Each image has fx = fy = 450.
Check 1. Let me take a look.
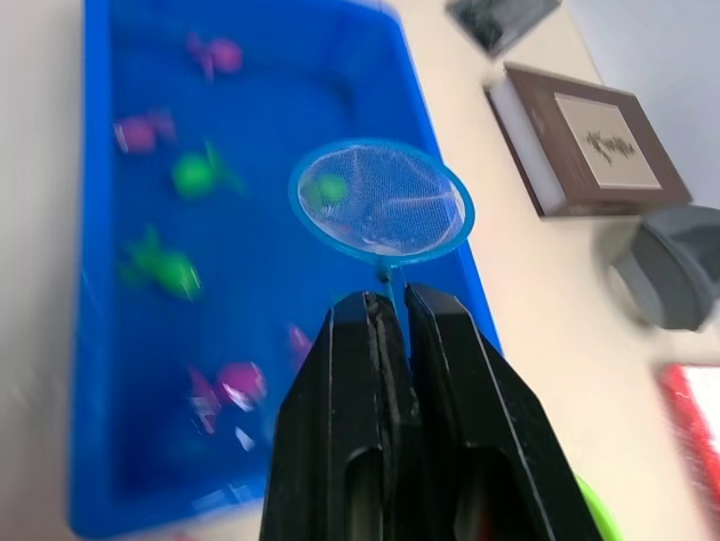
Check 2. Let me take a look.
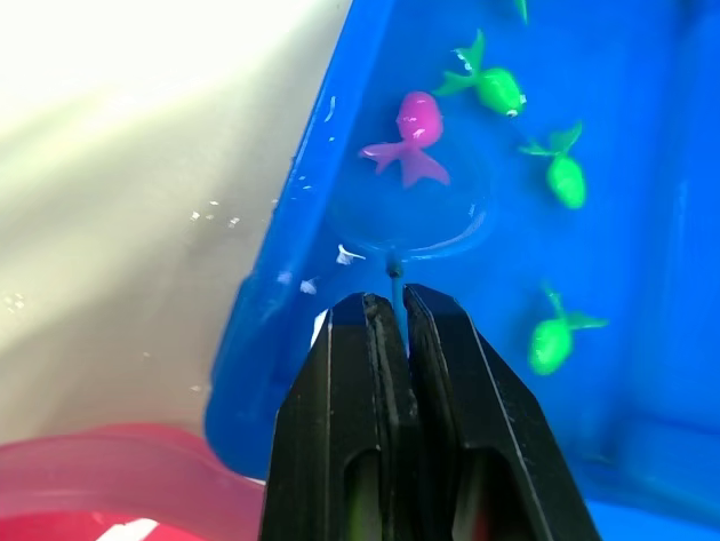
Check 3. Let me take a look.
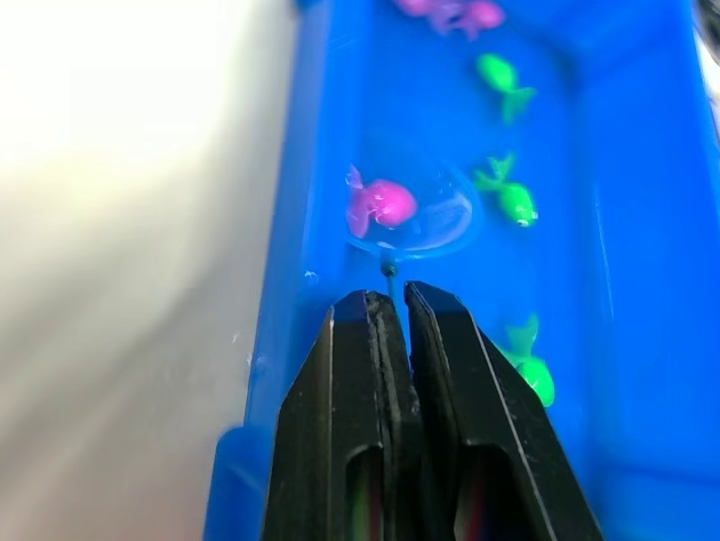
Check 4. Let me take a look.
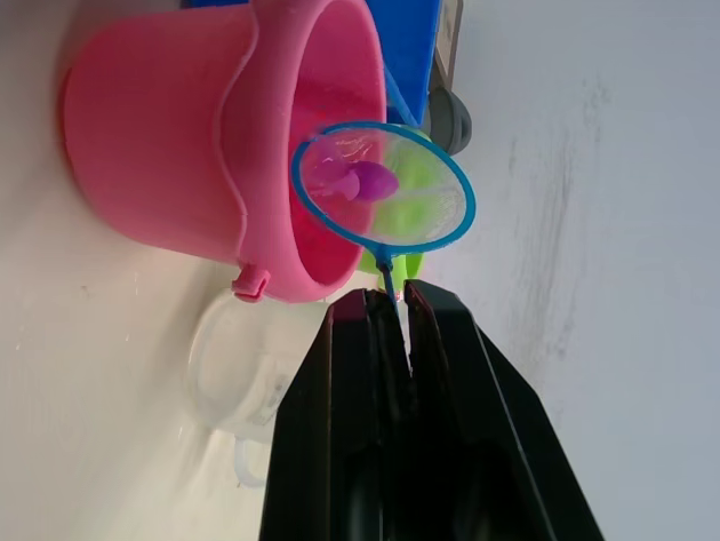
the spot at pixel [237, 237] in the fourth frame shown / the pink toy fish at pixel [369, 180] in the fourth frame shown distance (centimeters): 5.5
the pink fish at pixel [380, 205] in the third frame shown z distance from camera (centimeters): 16.3
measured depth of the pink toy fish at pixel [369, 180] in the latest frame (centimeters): 16.4
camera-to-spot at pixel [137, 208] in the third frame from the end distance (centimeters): 16.4
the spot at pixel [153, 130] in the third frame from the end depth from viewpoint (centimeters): 17.0
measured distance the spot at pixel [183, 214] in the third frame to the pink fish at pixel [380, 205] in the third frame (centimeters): 6.8
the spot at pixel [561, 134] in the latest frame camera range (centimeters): 73.0
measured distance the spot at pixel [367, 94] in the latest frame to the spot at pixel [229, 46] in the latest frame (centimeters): 8.1
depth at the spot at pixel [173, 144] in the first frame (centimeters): 26.1
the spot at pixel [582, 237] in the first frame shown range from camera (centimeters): 46.2
